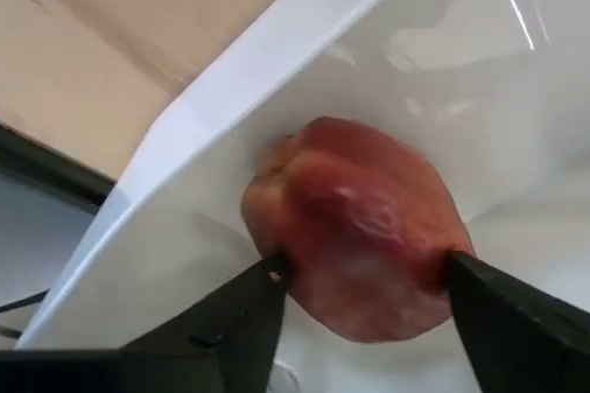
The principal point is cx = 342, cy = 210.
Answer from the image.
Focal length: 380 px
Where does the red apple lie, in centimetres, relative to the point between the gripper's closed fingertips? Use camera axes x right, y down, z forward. [-0.6, -0.6, -1.0]
